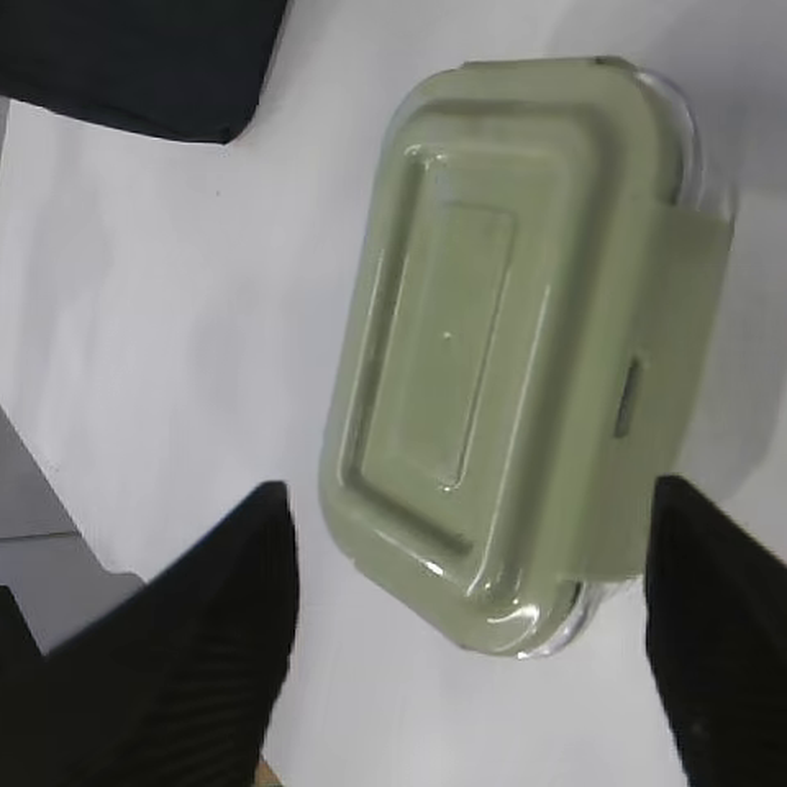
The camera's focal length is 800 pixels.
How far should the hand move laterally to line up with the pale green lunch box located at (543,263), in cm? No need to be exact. Right 2 centimetres.
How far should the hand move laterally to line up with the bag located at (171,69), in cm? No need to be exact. Left 13 centimetres.
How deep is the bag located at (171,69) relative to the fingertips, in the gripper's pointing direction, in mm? Approximately 311 millimetres.
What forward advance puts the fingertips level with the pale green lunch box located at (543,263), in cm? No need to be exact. Approximately 8 centimetres.
